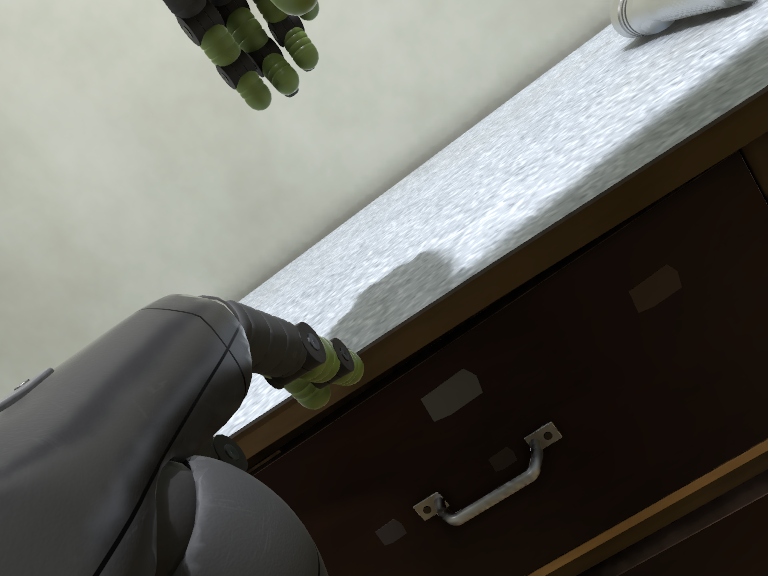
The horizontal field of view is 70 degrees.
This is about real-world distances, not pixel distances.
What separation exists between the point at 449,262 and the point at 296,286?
316 mm

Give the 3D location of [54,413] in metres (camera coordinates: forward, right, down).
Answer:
(0.084, -0.050, 0.019)

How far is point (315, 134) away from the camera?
2.592 ft

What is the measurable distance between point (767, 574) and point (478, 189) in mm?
319

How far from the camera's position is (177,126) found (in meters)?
0.786

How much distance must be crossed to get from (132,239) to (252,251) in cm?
18.1

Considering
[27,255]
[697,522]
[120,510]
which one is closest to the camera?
[120,510]

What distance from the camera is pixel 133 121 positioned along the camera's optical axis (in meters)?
0.784

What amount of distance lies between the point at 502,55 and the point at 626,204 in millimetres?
584

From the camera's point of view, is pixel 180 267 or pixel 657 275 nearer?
pixel 657 275

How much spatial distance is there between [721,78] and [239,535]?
11.86 inches

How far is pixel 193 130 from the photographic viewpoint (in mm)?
788

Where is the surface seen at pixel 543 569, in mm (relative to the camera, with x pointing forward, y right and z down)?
(353, 102, 181)

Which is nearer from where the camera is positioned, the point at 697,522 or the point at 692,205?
the point at 692,205

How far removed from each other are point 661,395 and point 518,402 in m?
0.082

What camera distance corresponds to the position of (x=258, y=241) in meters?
0.836

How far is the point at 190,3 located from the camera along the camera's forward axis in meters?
0.250

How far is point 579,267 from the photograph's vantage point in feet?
0.960

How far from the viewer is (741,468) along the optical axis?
1.098 ft

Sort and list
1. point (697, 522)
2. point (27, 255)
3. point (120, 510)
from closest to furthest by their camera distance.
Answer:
point (120, 510), point (697, 522), point (27, 255)

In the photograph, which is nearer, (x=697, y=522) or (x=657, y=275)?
(x=657, y=275)

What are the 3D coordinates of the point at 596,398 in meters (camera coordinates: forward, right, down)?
(0.316, 0.122, 0.063)

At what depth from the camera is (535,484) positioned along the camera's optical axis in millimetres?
333
